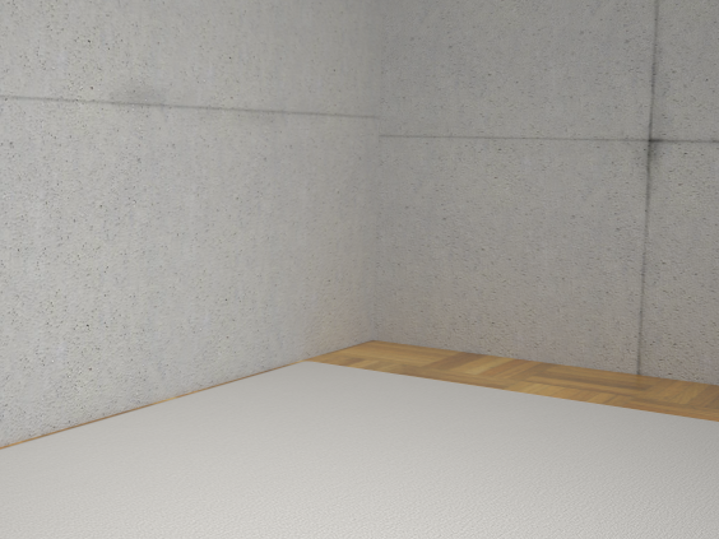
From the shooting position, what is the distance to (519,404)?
185 inches

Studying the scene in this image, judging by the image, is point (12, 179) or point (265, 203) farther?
point (265, 203)

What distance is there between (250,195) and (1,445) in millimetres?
1676

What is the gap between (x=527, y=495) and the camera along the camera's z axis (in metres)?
3.50

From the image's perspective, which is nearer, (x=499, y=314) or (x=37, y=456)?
(x=37, y=456)

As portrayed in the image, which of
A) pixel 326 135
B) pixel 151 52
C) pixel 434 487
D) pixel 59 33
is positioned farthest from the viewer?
pixel 326 135

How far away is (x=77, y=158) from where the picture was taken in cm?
397

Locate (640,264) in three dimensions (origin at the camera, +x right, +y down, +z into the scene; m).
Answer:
(1.29, -0.03, 5.35)

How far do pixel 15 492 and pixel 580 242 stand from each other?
3.11 m

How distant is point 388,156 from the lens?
19.5ft

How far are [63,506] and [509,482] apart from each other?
139 cm

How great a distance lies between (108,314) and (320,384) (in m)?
1.12

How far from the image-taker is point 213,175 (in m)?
4.70

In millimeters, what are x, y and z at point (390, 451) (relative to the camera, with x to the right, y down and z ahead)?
(104, 626, 3916)

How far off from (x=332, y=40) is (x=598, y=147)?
1.36 m

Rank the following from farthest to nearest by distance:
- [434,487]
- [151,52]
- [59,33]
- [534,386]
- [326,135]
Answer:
[326,135], [534,386], [151,52], [59,33], [434,487]

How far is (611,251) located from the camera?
5.42 meters

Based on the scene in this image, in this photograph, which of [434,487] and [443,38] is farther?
[443,38]

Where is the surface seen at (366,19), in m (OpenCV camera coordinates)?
(0.03, -1.27, 5.74)

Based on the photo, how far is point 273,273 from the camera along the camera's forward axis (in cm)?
517

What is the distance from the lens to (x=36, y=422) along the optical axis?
3904 millimetres

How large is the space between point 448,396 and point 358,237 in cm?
132

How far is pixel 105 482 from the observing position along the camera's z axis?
3.43 m
